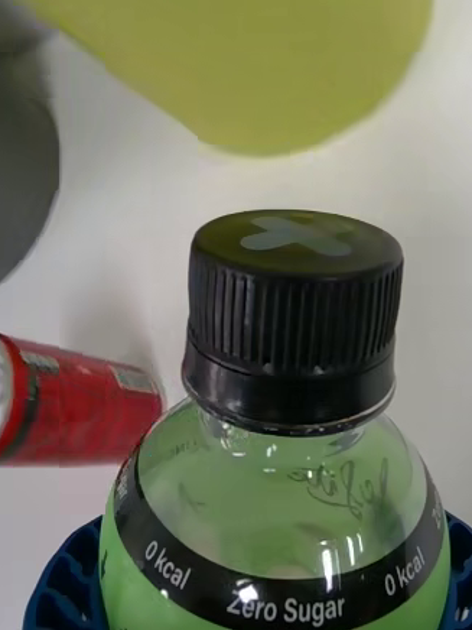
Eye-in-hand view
Along the viewing direction, how far away is the spot at (212, 351)? Give it in millimetres.
Answer: 94 mm.
Looking at this photo, what's the depth of the can at (36, 399)? Give it in millimetres.
Answer: 214 mm.
distance from camera to the spot at (311, 104)? Give it in millimetres.
Answer: 263 mm.
Kindly provide the distance between the can at (36, 399) and the spot at (77, 211). Give it in millimetres.
Answer: 171 mm.
Which of the two, the spot at (77, 211) or the bottle at (274, 546), is further from the camera?
Answer: The spot at (77, 211).
In terms of distance from the camera, does the spot at (448, 385) exceed the spot at (250, 528)?
Answer: Yes.
how far the bottle at (274, 546) from the spot at (212, 351)
Give it in millimetres.
Answer: 34 mm.
